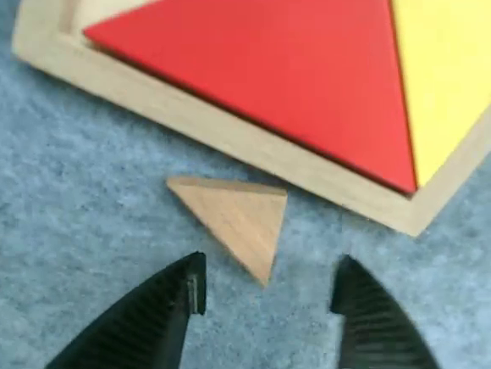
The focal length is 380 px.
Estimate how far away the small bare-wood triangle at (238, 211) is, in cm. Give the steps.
Actual span ≈ 2.1 cm
Opposite edges: (214, 234), (265, 186)
Span in the image = √((265 - 214)² + (234 - 186)²) = 70 px
Depth = focal length × actual span / span in the image = 380 × 2.1 / 70 = 11.4 cm
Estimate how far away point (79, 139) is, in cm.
10.9
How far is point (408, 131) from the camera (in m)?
0.098
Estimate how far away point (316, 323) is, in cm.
14.0
